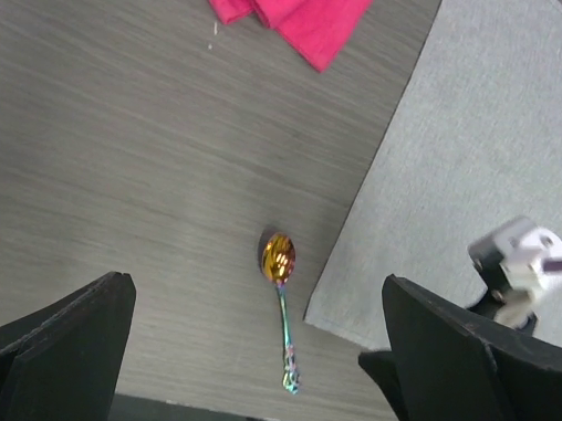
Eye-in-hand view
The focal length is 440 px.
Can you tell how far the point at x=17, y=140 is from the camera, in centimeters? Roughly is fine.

33 centimeters

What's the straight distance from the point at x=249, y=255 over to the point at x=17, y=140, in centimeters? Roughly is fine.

21 centimeters

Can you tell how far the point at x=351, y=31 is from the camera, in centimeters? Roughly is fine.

44 centimeters

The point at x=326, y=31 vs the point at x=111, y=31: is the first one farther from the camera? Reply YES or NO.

YES

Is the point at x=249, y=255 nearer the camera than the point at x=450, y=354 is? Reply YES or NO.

NO

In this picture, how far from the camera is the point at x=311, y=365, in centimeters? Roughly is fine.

44 centimeters

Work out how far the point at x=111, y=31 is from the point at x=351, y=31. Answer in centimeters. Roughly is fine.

23 centimeters

